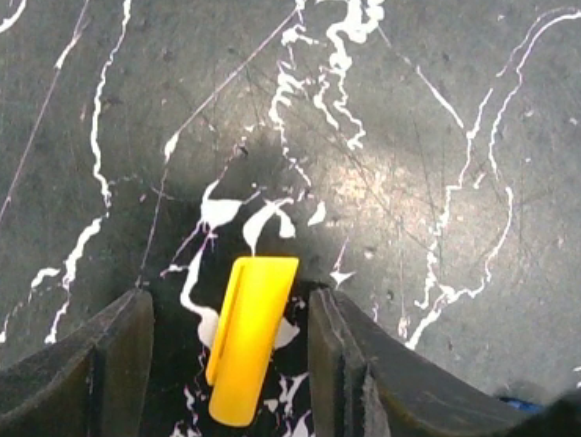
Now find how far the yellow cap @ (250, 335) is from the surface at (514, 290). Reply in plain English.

roughly 6.7 cm

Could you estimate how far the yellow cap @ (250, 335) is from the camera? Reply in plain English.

Maybe 14.5 cm.

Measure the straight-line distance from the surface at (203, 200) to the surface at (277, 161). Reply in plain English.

That's roughly 2.0 cm.

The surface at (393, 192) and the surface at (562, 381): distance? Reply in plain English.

About 6.5 cm, straight-line.

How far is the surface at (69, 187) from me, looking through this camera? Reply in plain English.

The depth is 14.9 cm.

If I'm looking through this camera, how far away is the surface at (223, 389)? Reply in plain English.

Its depth is about 14.6 cm.

